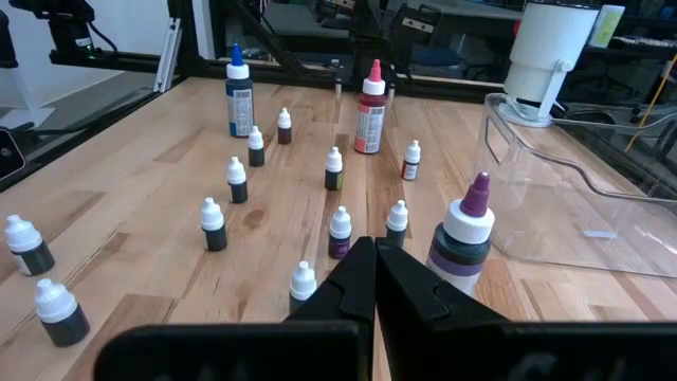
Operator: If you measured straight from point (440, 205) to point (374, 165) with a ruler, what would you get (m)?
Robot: 0.097
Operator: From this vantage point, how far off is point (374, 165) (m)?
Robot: 0.415
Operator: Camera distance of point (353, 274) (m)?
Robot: 0.077
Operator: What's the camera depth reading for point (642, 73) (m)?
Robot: 2.486
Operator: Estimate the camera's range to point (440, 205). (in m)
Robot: 0.359
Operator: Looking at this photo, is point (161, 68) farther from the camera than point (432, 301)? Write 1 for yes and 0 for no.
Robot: 1
